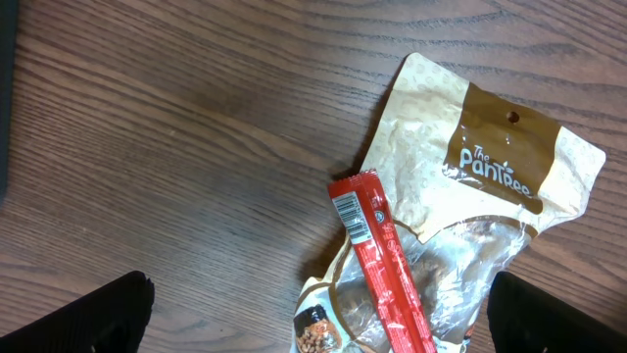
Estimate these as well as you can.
> Would the brown header get closer to the centre if the camera's view shifted left?
no
> Of the left or right border of the picture, which does the brown header sit nearer to?
right
